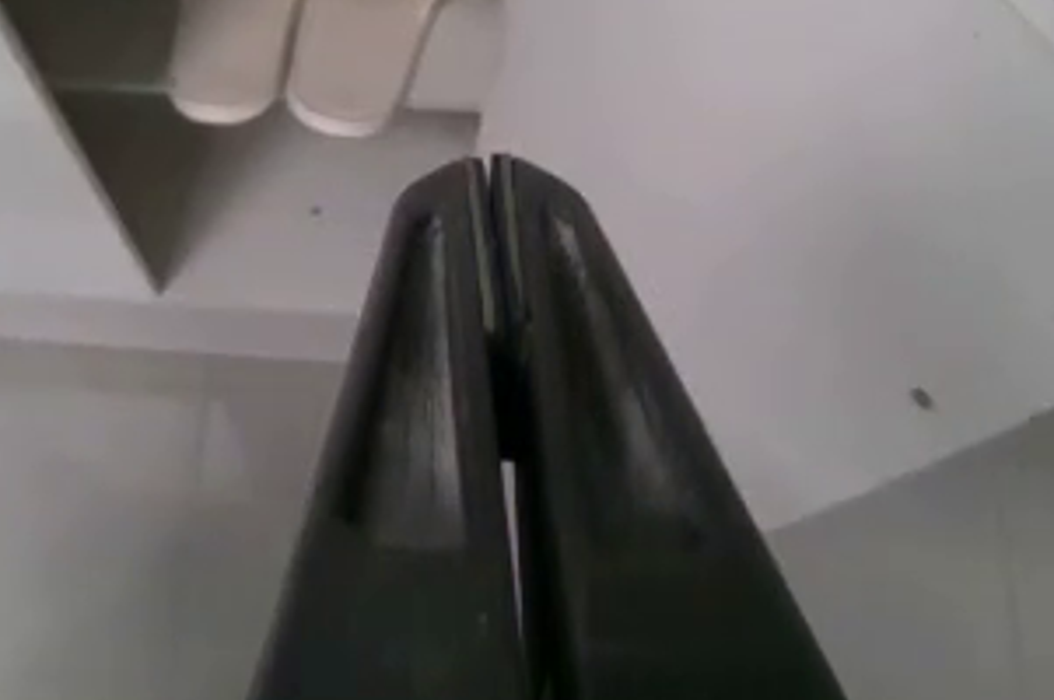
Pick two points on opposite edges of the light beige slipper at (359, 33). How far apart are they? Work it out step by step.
Physical size ≈ 8.6 cm
Edge pixels: (303, 14), (419, 53)
Apparent size = √((419 − 303)² + (53 − 14)²) = 122 px
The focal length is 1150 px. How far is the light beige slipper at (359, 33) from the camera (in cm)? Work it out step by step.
Depth = focal length × physical size / apparent size = 1150 × 8.6 / 122 = 81.1 cm
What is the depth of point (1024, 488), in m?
1.062
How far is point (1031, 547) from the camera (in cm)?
104.5
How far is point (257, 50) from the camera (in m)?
0.790
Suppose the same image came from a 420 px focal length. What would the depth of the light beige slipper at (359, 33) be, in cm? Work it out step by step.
Depth = focal length × physical size / apparent size = 420 × 8.6 / 122 = 29.6 cm
